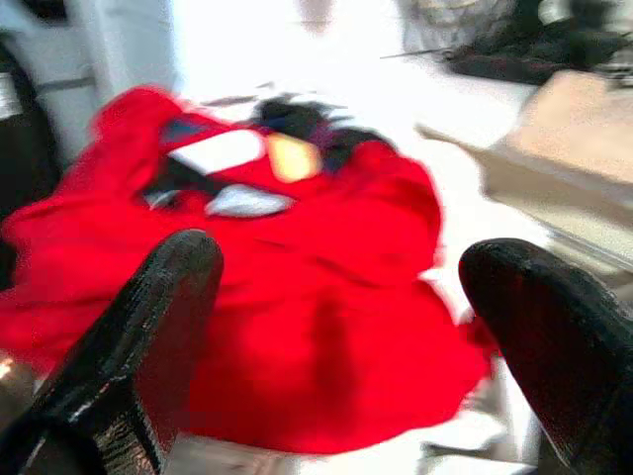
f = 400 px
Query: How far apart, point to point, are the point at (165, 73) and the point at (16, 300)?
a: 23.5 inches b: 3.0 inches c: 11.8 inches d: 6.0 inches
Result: c
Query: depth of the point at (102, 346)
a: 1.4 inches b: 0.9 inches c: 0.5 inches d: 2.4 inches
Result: d
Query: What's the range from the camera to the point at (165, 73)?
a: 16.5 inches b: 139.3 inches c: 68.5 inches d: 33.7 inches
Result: a
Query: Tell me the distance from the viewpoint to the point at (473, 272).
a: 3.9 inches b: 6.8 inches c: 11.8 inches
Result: a
